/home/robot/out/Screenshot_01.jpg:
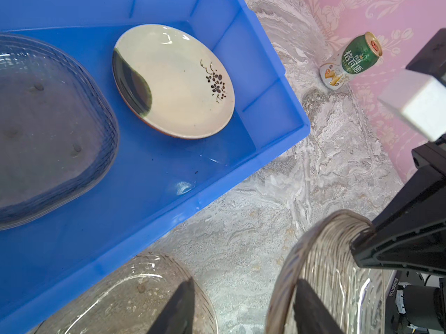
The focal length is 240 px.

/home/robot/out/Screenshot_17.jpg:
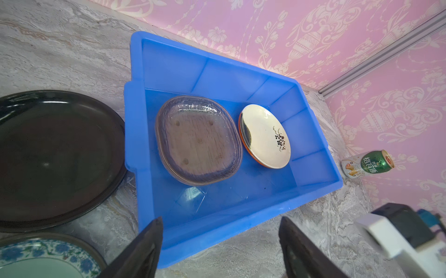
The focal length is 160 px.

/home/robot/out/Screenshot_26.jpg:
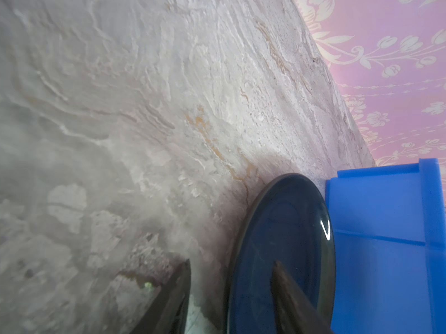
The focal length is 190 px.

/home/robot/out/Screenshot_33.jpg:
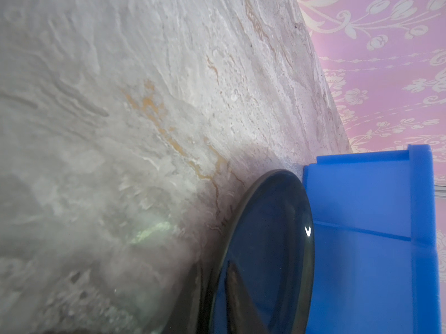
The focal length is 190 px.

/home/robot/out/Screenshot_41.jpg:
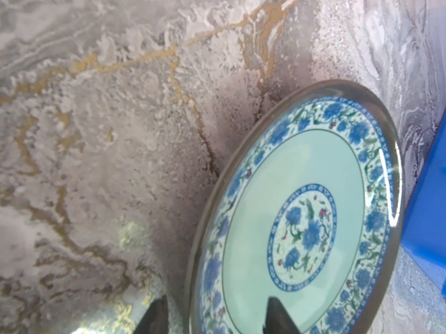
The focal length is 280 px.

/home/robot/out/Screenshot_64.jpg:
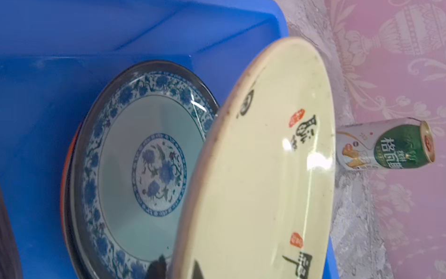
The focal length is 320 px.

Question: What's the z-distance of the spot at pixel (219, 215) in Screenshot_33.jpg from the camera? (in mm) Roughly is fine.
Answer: Relative to the camera, the spot at pixel (219, 215) in Screenshot_33.jpg sits at a depth of 113 millimeters.

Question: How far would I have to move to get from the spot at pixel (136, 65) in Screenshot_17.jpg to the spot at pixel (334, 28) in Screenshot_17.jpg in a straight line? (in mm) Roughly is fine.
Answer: The distance from the spot at pixel (136, 65) in Screenshot_17.jpg to the spot at pixel (334, 28) in Screenshot_17.jpg is 563 millimeters.

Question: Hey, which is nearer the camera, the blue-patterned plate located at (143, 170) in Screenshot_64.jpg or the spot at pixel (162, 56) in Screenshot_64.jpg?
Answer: Of the blue-patterned plate located at (143, 170) in Screenshot_64.jpg and the spot at pixel (162, 56) in Screenshot_64.jpg, the shallower in depth is the blue-patterned plate located at (143, 170) in Screenshot_64.jpg.

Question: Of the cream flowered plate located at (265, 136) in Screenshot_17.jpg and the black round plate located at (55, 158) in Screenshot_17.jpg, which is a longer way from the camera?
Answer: Checking the cream flowered plate located at (265, 136) in Screenshot_17.jpg against the black round plate located at (55, 158) in Screenshot_17.jpg, the farther from the camera turns out to be the cream flowered plate.

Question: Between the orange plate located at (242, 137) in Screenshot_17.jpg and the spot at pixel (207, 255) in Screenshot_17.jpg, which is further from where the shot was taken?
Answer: Checking the spot at pixel (207, 255) in Screenshot_17.jpg against the orange plate located at (242, 137) in Screenshot_17.jpg, the farther from the camera turns out to be the orange plate located at (242, 137) in Screenshot_17.jpg.

